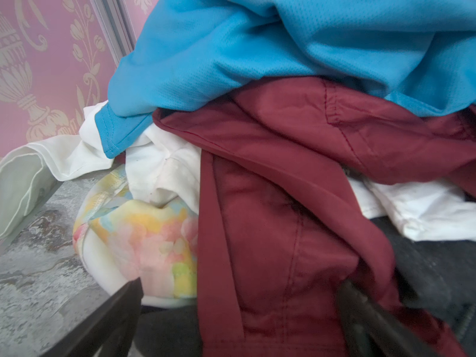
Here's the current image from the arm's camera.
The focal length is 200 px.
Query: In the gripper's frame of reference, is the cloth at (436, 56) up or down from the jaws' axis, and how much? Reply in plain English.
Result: It's 94 mm up.
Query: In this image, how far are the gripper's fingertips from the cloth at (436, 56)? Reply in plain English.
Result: About 182 mm straight-line.
